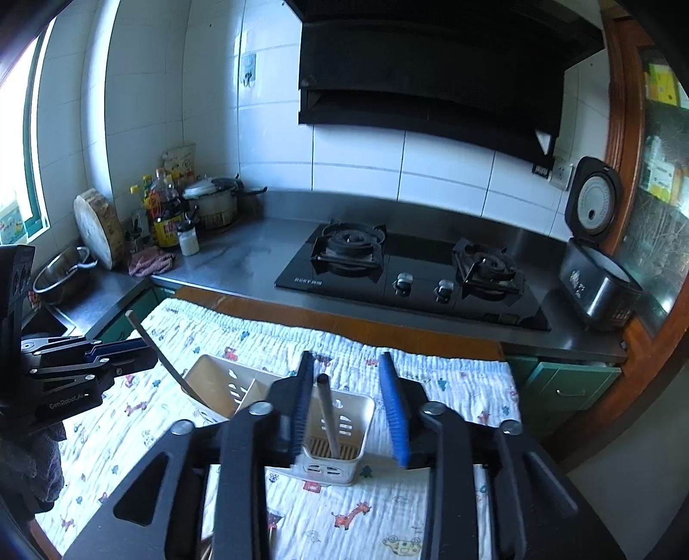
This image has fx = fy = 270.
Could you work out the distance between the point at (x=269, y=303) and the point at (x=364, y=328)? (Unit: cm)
21.7 cm.
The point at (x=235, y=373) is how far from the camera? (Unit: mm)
270 mm.
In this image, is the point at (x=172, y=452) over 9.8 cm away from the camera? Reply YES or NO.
NO.
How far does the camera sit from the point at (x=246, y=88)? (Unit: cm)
75.8 cm.
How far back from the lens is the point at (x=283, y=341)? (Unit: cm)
48.0 cm.
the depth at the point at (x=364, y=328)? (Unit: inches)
20.9 in.
